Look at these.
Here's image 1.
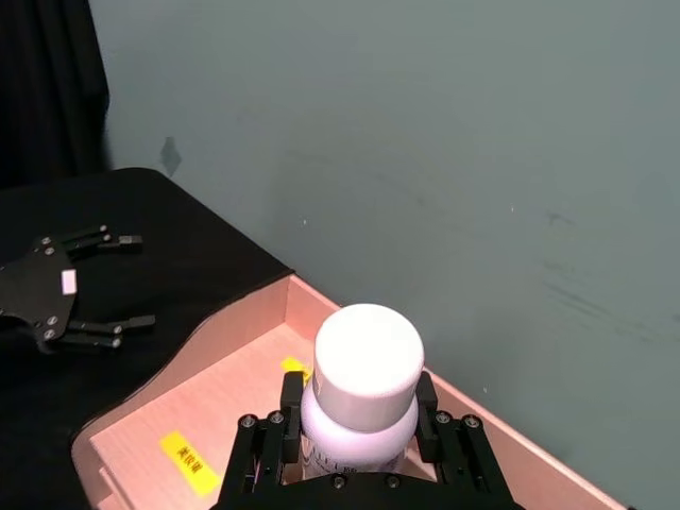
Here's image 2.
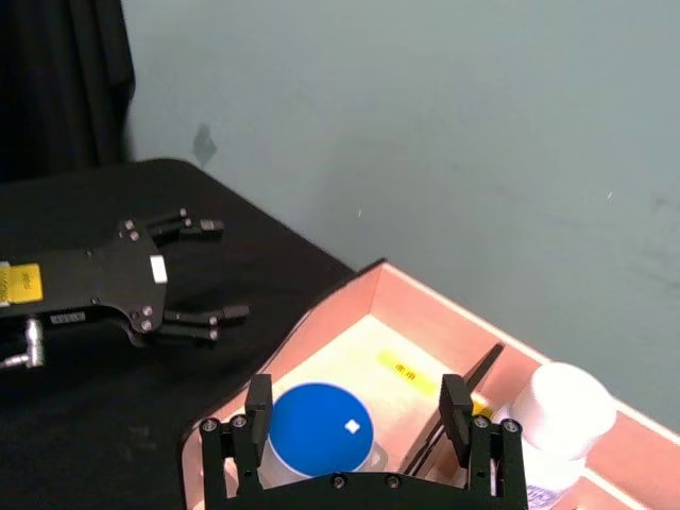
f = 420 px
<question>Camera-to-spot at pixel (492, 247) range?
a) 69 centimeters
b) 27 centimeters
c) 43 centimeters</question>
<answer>c)</answer>
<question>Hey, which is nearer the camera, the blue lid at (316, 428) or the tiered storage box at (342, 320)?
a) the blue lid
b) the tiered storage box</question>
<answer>a)</answer>
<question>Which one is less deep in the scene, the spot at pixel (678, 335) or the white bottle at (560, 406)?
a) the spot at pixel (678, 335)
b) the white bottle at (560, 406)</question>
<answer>b)</answer>
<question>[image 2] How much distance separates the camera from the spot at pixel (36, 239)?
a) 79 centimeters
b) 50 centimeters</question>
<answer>b)</answer>
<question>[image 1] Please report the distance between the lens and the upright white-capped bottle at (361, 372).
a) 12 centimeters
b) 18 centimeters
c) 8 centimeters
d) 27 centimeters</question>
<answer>a)</answer>
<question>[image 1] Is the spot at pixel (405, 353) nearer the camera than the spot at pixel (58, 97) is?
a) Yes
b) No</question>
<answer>a)</answer>
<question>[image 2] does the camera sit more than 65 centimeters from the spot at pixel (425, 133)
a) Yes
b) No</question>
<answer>b)</answer>
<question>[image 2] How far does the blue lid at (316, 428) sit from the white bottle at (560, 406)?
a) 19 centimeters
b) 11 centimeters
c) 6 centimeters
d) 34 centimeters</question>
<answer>b)</answer>
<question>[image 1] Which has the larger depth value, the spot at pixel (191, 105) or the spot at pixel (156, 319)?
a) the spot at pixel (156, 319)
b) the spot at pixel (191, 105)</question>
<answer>b)</answer>
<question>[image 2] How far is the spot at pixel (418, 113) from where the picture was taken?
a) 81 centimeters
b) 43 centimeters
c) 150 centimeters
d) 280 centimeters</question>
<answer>b)</answer>
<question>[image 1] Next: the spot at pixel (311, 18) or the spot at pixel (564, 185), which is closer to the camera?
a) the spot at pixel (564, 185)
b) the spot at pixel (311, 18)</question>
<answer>a)</answer>
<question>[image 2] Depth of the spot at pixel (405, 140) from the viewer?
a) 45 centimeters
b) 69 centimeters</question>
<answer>a)</answer>
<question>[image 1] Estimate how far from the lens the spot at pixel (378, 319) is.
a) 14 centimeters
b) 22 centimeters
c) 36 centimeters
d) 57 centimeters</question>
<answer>a)</answer>
